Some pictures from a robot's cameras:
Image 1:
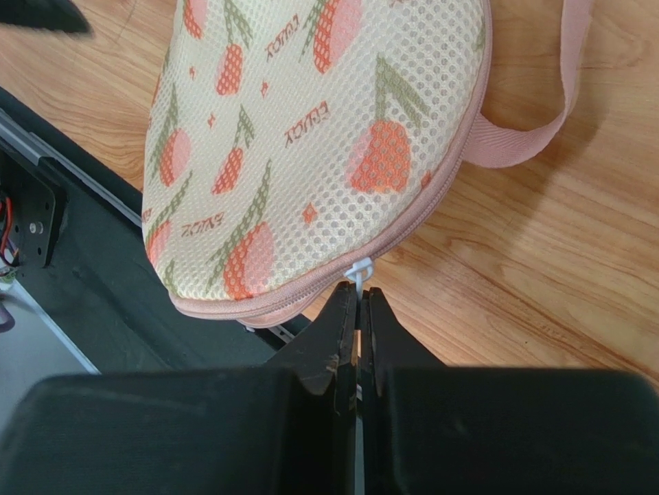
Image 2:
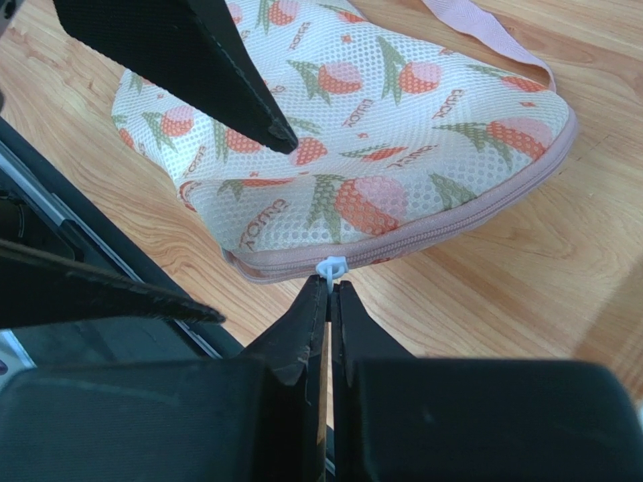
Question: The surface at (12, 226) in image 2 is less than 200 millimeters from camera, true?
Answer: no

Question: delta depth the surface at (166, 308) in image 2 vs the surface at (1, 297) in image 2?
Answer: 36 millimeters

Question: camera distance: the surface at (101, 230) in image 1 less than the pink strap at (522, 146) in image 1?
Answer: no

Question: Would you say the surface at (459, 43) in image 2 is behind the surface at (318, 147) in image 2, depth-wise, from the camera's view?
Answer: yes

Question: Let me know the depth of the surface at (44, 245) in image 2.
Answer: 407 millimeters

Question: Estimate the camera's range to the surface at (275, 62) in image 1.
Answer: 171 millimeters

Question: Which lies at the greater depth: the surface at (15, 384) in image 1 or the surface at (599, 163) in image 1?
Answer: the surface at (15, 384) in image 1

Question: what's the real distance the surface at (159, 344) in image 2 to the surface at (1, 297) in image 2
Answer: 278 millimeters

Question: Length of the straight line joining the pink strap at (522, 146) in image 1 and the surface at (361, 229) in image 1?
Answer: 80 millimeters

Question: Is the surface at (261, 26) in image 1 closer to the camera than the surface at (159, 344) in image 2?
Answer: yes

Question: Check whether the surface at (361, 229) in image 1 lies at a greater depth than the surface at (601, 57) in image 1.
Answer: no

